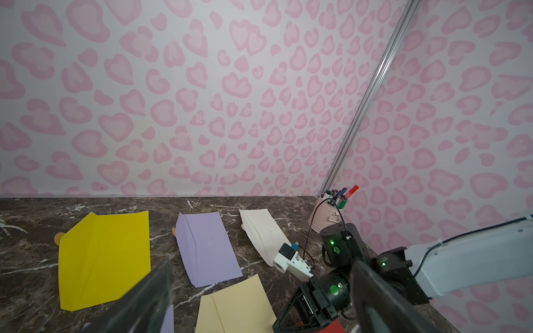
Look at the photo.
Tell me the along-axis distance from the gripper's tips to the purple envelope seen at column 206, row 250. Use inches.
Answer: 10.5 in
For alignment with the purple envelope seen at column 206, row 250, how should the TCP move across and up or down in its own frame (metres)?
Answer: left by 0.136 m, down by 0.300 m
